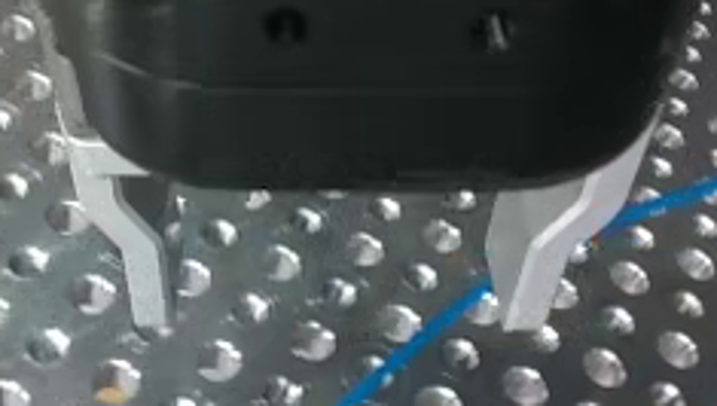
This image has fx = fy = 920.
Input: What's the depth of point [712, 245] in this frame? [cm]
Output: 23.3cm
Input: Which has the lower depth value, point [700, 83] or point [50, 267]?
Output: Point [50, 267]
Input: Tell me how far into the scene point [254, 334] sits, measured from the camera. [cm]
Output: 18.0cm
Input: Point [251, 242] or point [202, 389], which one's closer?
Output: Point [202, 389]
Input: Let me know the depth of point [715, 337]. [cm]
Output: 21.3cm
